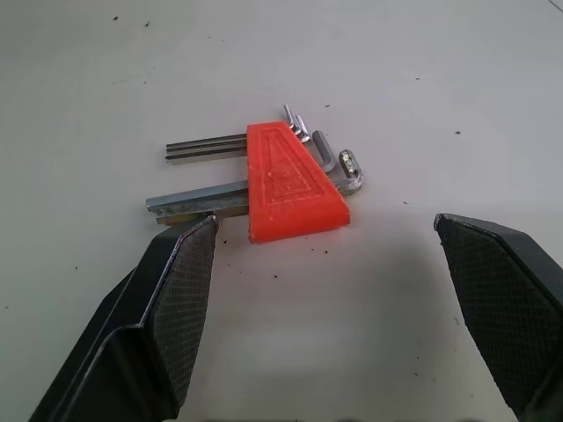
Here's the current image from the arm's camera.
How much more depth does the surface at 199,213 have than the surface at 507,382?
1.8 inches.
Is the surface at 218,155 nearer the camera than the hex key holder at 289,183 is? True or false?
False.
At what distance from the camera does the surface at 410,391 appear?
3.4 inches.
